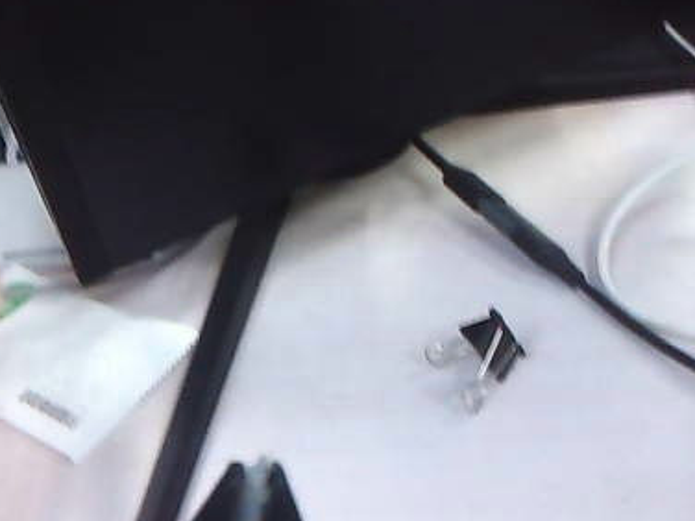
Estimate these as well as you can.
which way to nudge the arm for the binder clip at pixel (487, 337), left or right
right
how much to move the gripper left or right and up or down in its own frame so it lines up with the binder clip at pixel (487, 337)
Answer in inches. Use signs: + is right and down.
2.4, 5.1
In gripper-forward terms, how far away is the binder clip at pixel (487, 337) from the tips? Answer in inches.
6.9
